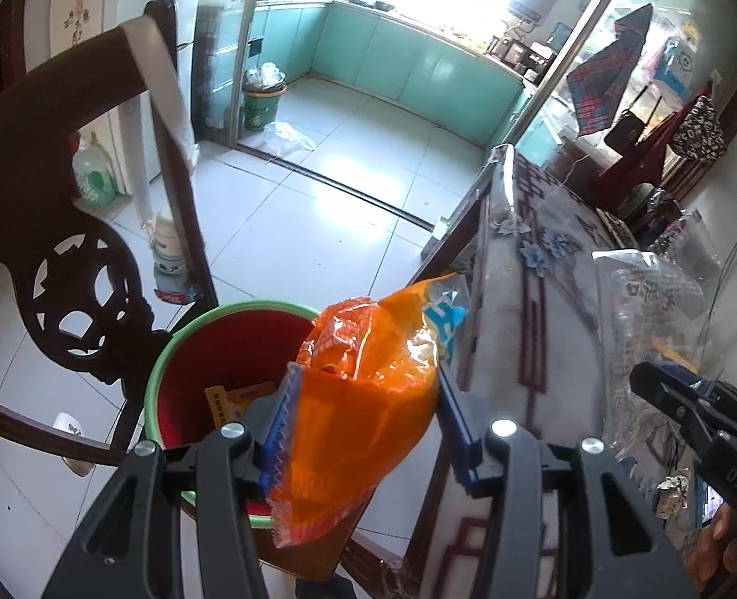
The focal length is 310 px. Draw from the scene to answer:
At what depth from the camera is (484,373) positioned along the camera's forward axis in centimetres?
30.5

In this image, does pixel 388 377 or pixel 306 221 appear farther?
pixel 306 221

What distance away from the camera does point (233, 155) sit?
4.559 ft

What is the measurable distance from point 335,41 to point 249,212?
1.868 meters

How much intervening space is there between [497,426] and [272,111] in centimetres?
190.4

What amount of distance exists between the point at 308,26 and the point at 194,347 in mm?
2467

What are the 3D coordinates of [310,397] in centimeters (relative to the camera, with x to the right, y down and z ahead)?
(-1.6, 2.8, 8.5)

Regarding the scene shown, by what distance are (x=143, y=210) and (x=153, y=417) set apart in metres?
0.299

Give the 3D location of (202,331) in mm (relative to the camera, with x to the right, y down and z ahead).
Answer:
(-184, 36, 311)

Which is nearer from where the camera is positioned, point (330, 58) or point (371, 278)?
point (371, 278)

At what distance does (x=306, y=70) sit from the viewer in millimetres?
2108

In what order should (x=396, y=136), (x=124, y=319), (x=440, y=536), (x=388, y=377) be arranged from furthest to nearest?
1. (x=396, y=136)
2. (x=124, y=319)
3. (x=440, y=536)
4. (x=388, y=377)

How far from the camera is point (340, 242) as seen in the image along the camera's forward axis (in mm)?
1296

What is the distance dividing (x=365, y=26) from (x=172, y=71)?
8.067 feet

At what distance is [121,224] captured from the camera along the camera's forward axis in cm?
99.6

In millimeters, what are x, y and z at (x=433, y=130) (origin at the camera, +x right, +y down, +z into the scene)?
(529, -1357, 2219)

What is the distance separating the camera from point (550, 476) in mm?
62

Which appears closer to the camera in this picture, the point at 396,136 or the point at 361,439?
the point at 361,439

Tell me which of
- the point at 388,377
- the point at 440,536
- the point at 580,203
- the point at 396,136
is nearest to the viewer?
the point at 388,377

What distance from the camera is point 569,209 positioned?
0.573 metres

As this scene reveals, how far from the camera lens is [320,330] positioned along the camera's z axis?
0.109m

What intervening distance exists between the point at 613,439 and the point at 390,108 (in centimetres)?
260.7

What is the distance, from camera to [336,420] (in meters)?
0.084
